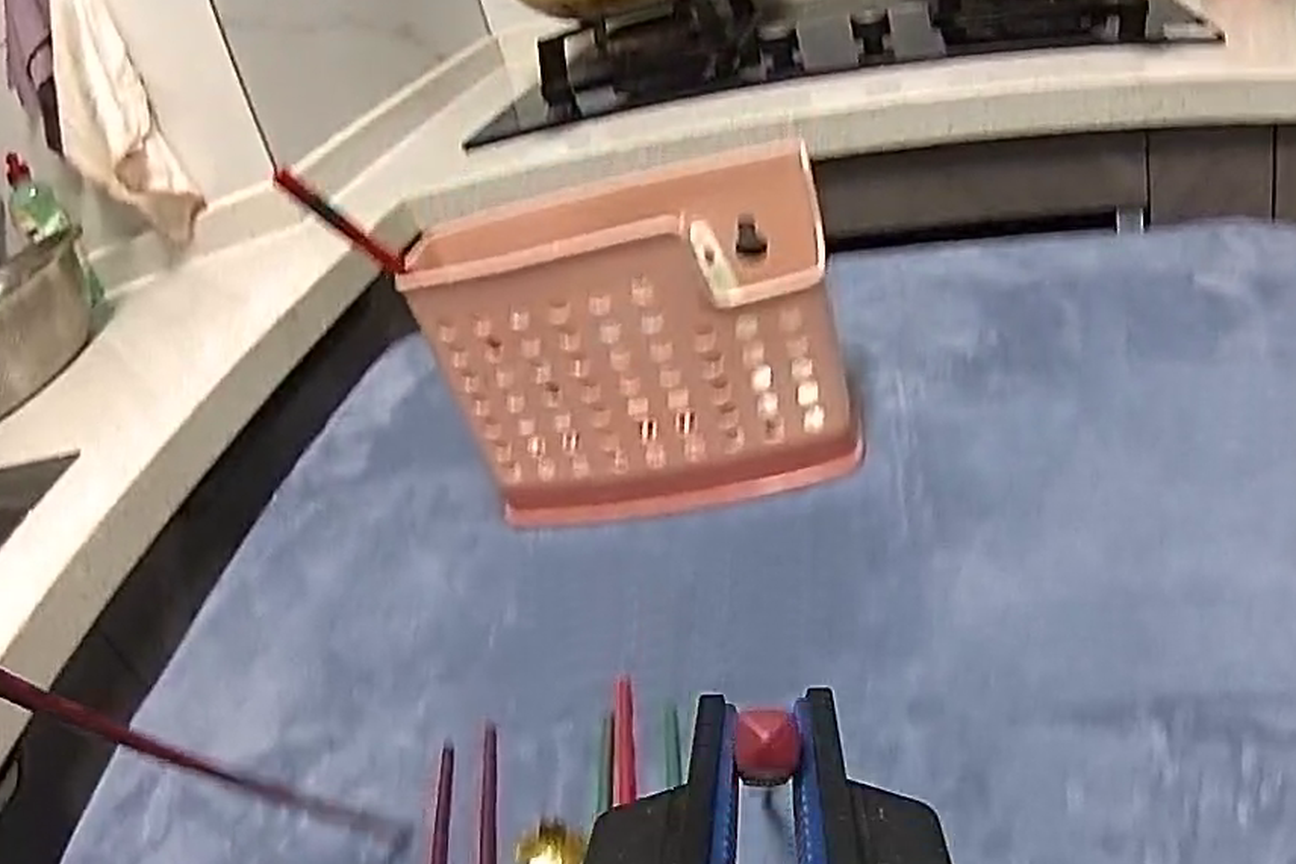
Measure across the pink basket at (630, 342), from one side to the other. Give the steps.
Actual span ~ 15.9 cm
Edges: (595, 187), (666, 511)
Span in the image = sqrt((666 - 595)**2 + (511 - 187)**2) = 332 px
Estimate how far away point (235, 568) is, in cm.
50.8
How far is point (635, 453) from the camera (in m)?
0.438
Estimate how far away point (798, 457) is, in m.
0.444
